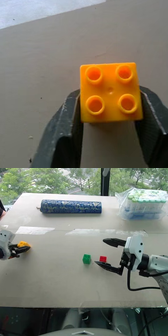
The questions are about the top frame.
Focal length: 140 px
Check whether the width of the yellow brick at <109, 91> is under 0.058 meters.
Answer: Yep.
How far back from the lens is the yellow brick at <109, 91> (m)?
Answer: Estimated at 0.079 meters.
